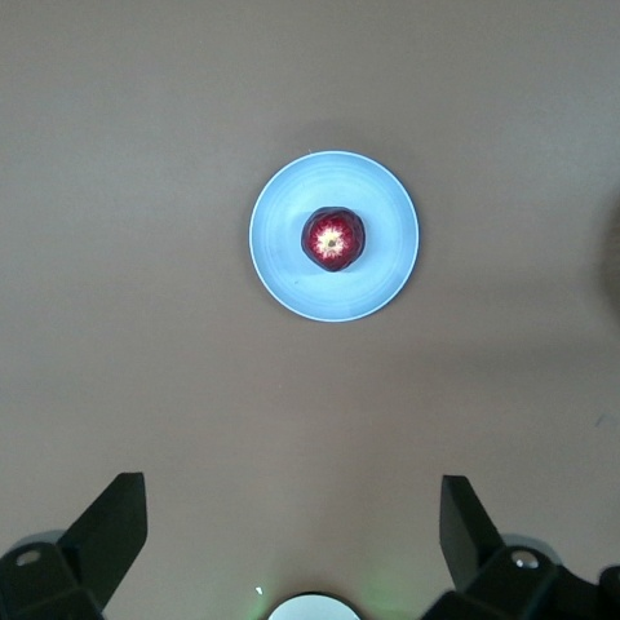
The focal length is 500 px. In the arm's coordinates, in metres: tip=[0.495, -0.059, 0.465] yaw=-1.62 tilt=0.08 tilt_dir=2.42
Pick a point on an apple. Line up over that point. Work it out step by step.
Apple: at (333, 239)
Where the gripper would land: (333, 311)
Gap right in the picture ≈ 0.004 m
Gap up in the picture ≈ 0.086 m
Picture right, in the arm's axes = (cos(yaw), sin(yaw)) = (cos(-1.62), sin(-1.62)) = (-0.049, -0.999)
Picture up, in the arm's axes = (-sin(yaw), cos(yaw)) = (0.999, -0.049)
Move = gap right * picture right + gap up * picture up = 0.004 * (-0.049, -0.999) + 0.086 * (0.999, -0.049) = (0.086, -0.008) m
New position = tip + move = (0.495, -0.059) + (0.086, -0.008) = (0.581, -0.067) m
Length of the move = sqrt(0.086^2 + (-0.008)^2) = 0.086 m
Already lined up (within 0.02 m)? 0.086 >= 0.02, so no
